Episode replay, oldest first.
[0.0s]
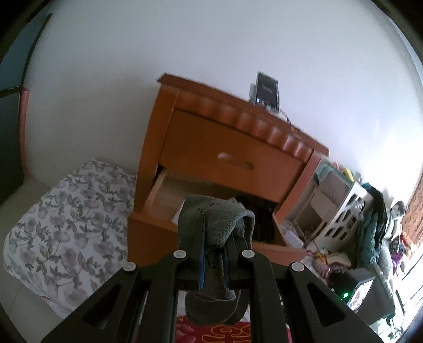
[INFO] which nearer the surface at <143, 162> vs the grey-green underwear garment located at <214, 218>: The grey-green underwear garment located at <214, 218>.
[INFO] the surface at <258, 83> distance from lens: 39.1 cm.
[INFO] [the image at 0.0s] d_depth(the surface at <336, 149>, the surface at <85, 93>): 17.9 cm.
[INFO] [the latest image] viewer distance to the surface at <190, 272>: 6.9 cm.
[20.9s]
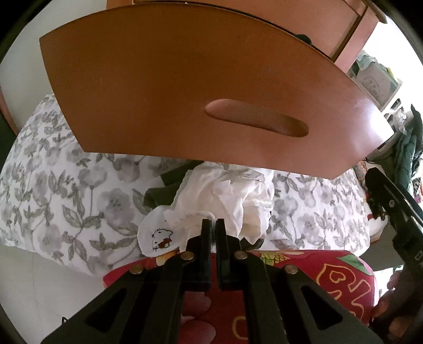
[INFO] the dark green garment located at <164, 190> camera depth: 21.3 cm.
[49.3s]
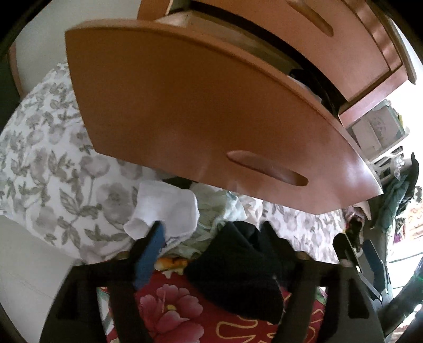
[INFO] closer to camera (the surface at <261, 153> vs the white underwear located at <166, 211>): The surface at <261, 153>.
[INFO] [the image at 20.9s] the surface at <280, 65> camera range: 7.8 cm.
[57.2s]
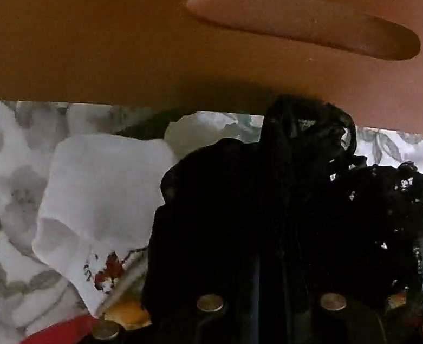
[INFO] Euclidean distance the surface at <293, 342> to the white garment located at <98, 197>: 13.1 cm.
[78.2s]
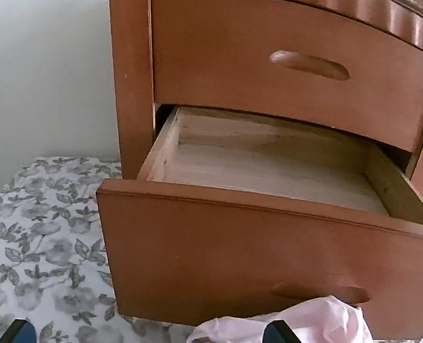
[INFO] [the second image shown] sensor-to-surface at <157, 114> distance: 11.6 cm.
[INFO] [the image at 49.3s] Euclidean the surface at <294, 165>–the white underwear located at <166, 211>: 15.2 cm.
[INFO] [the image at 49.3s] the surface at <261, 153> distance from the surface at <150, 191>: 14.3 cm.
